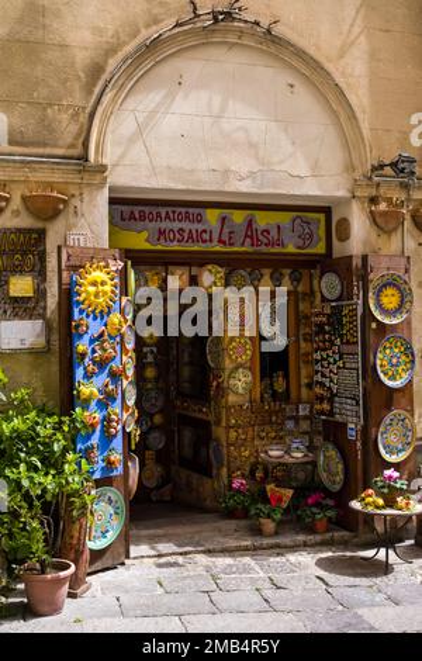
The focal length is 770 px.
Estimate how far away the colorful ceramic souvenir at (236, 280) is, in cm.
885.2
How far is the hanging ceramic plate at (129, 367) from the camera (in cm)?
736.3
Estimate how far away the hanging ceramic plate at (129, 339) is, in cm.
736.5
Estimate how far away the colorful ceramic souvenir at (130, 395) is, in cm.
739.1
